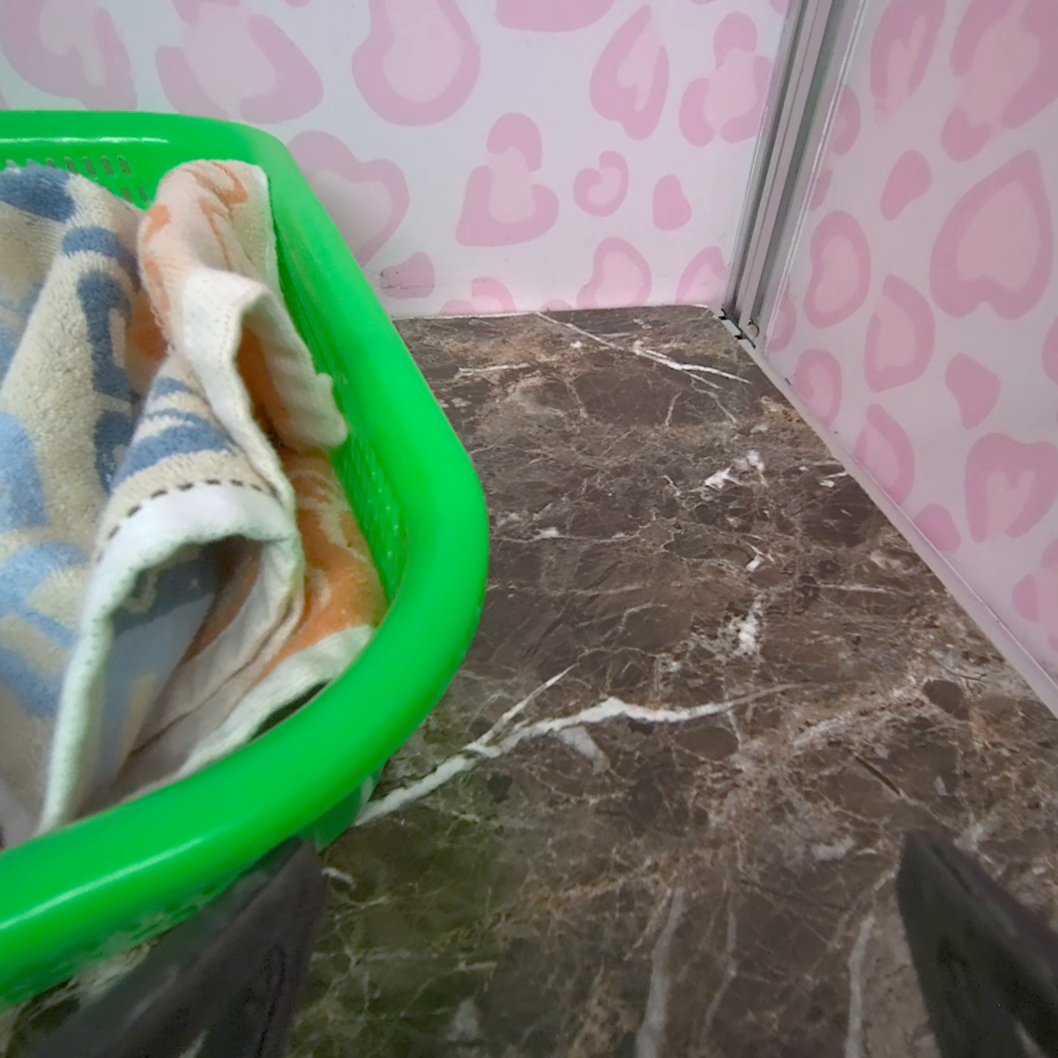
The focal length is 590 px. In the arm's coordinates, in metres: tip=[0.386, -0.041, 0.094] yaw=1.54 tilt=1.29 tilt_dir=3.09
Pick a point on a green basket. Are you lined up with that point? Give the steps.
Green basket: pixel (33, 890)
Where the gripper would land if lowered straight down: (579, 1000)
Offset right in the picture ~ -0.075 m
Offset up in the picture ~ -0.008 m (measured in the arm's xy plane; from this camera angle, the point appears above the landing spot)
Picture right, in the arm's axes = (cos(yaw), sin(yaw)) = (cos(1.54), sin(1.54)) = (0.031, 1.000)
Picture up, in the arm's axes = (-sin(yaw), cos(yaw)) = (-1.000, 0.031)
Move = offset right * picture right + offset up * picture up = -0.075 * (0.031, 1.000) + (-0.008) * (-1.000, 0.031) = (0.006, -0.075) m
New position = tip + move = (0.386, -0.041) + (0.006, -0.075) = (0.392, -0.116) m
Distance to move = sqrt(0.006**2 + (-0.075)**2) = 0.075 m
Lined up (within 0.02 m)? 0.075 >= 0.02, so no
